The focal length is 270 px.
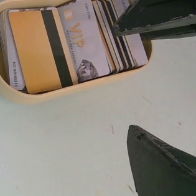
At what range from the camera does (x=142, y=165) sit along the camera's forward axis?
12.7 centimetres

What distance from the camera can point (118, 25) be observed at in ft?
0.91

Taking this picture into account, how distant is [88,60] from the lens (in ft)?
0.93

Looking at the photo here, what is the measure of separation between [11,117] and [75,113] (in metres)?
0.07

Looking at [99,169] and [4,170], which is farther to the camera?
[99,169]

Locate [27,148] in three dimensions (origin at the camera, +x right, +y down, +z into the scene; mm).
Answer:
(-74, 52, 268)

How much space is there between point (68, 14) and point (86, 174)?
0.18 m

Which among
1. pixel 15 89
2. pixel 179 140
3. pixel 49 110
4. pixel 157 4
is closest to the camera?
pixel 15 89

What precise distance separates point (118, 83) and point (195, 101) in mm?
125

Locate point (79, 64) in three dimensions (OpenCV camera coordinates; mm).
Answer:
(-20, -36, 285)

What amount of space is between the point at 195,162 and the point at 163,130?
26.6 cm

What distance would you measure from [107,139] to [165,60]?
0.494 feet

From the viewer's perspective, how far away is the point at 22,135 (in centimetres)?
26.8

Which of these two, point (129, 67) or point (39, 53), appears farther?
point (129, 67)

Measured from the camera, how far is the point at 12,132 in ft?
0.87

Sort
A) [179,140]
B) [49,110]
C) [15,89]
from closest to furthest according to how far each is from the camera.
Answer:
[15,89] → [49,110] → [179,140]

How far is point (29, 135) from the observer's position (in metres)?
0.27

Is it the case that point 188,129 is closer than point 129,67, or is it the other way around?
point 129,67

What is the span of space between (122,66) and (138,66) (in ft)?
0.08

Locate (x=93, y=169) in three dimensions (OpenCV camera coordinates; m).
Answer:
(-0.006, 0.079, 0.298)

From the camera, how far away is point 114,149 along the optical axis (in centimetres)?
31.7

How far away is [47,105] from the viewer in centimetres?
28.9

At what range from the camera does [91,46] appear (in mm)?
284
